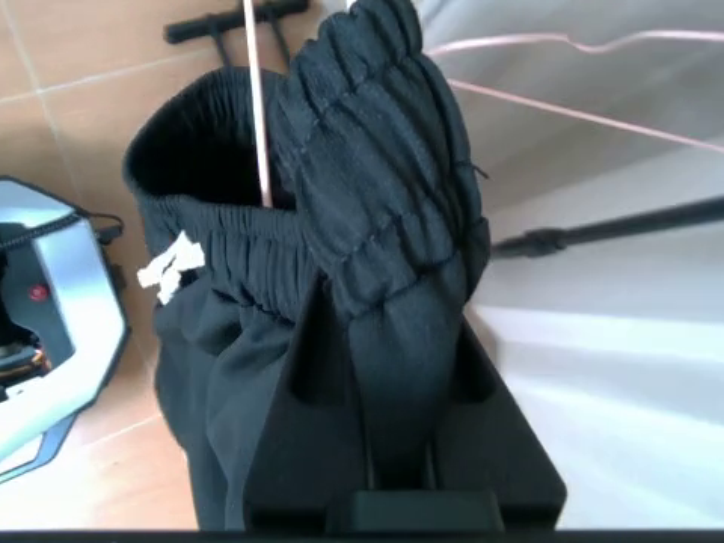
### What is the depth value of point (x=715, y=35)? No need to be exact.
56 cm

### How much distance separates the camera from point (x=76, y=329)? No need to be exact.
90 cm

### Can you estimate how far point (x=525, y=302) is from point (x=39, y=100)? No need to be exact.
123 cm

